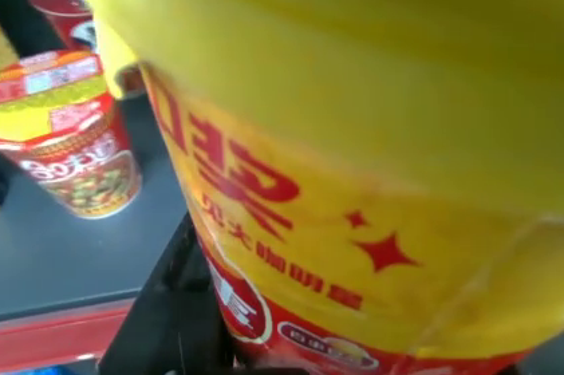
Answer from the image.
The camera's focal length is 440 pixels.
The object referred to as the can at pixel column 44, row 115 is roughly 4.6 in long.
